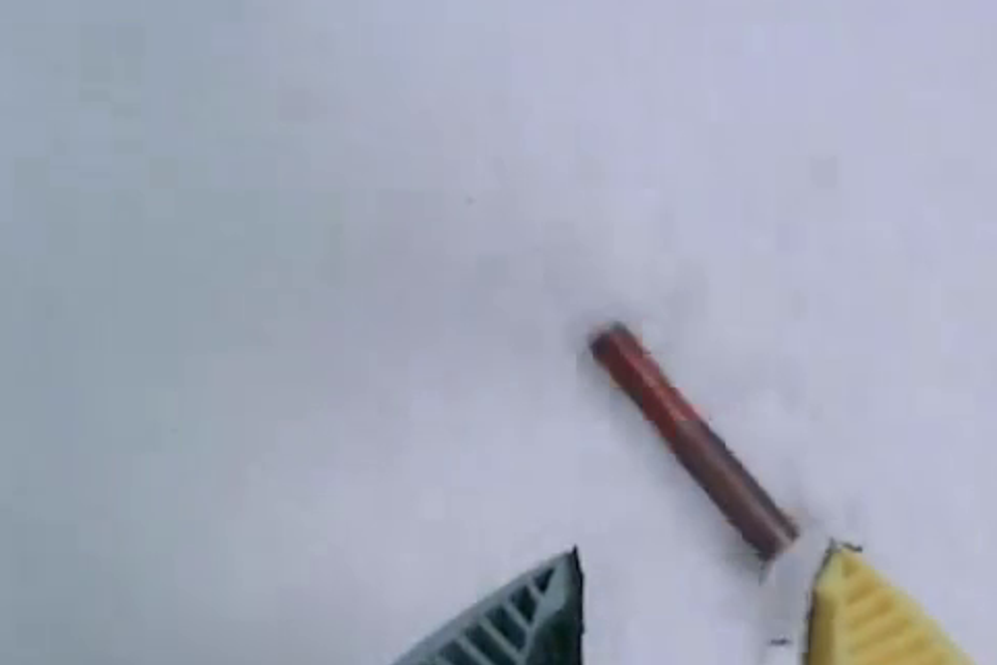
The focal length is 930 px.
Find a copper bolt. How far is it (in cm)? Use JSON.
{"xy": [747, 504], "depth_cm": 19.5}
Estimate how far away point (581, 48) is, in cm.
19.7
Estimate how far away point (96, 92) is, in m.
0.207
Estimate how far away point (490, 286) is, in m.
0.200
